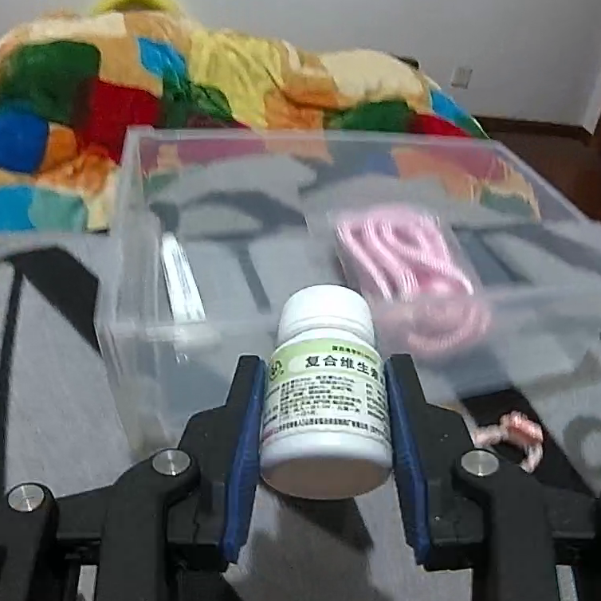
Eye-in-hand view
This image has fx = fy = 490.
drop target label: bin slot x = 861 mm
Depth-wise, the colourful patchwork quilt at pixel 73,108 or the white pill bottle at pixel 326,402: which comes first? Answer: white pill bottle
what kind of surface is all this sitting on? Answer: It's sitting on a grey fabric surface with a black pattern, which looks like a bedsheet.
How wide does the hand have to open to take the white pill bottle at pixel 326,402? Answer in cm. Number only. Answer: 2.6
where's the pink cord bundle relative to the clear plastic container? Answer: The pink cord bundle is inside the clear plastic container.
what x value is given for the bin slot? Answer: The bin slot x is 861 mm.
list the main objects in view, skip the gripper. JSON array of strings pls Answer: ["white bottle with green label", "clear plastic bin", "coiled pink cord", "slim white item", "small pink and white twisted piece", "multicoloured patchwork bedding", "wall outlet"]
